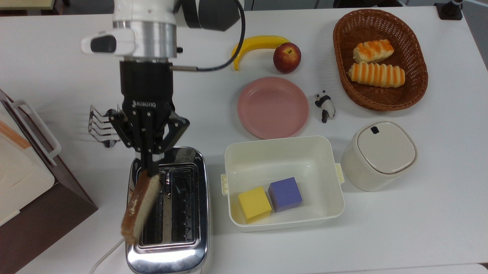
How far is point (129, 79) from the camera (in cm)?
47.4
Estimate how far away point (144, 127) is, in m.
0.51
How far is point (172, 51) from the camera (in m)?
0.48
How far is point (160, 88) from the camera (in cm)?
48.3
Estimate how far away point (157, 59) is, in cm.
47.9
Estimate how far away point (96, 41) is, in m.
0.44
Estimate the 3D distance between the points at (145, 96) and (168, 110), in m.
0.04
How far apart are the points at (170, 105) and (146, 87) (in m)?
0.05
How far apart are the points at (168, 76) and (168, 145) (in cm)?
10.4
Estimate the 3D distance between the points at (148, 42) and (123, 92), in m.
0.08
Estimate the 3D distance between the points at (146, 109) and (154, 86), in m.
0.04
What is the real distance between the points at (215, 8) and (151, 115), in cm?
19.0
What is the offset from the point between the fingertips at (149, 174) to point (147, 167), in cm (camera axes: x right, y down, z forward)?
0.1, -1.3, -1.5
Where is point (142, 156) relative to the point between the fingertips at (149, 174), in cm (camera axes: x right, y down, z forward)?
-0.7, -2.9, -1.5
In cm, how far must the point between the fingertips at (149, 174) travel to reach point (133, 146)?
5.2
